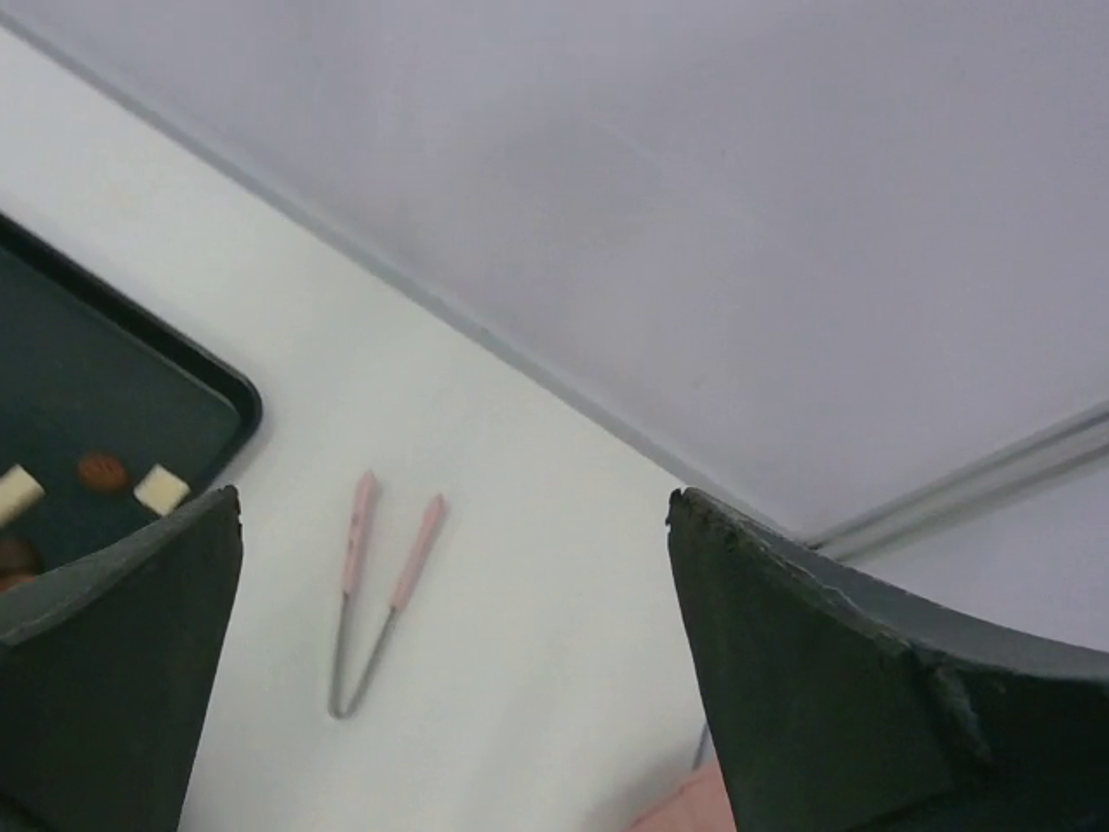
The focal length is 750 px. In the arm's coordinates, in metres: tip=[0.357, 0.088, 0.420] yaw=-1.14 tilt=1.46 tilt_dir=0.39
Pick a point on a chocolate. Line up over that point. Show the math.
Chocolate: at (12, 555)
Where the gripper would land: (244, 765)
Error right in the image ≈ -0.164 m
Error up in the image ≈ 0.113 m
Image right, in the arm's axes = (cos(yaw), sin(yaw)) = (cos(-1.14), sin(-1.14)) = (0.418, -0.909)
Image up, in the arm's axes = (-sin(yaw), cos(yaw)) = (0.909, 0.418)
Move = error right × image right + error up × image up = -0.164 × (0.418, -0.909) + 0.113 × (0.909, 0.418) = (0.034, 0.196) m
Goal = tip + move = (0.357, 0.088) + (0.034, 0.196) = (0.391, 0.284) m
Distance to move = √(0.034² + 0.196²) = 0.199 m
Already lined up (within 0.02 m)? 0.199 ≥ 0.02, so no
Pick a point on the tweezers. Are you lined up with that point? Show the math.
Tweezers: at (359, 524)
Where the gripper would land: (244, 765)
Error right in the image ≈ 0.060 m
Error up in the image ≈ 0.173 m
Image right, in the arm's axes = (cos(yaw), sin(yaw)) = (cos(-1.14), sin(-1.14)) = (0.418, -0.909)
Image up, in the arm's axes = (-sin(yaw), cos(yaw)) = (0.909, 0.418)
Move = error right × image right + error up × image up = 0.060 × (0.418, -0.909) + 0.173 × (0.909, 0.418) = (0.182, 0.018) m
Goal = tip + move = (0.357, 0.088) + (0.182, 0.018) = (0.539, 0.106) m
Distance to move = √(0.182² + 0.018²) = 0.183 m
Lined up (within 0.02 m)? 0.183 ≥ 0.02, so no
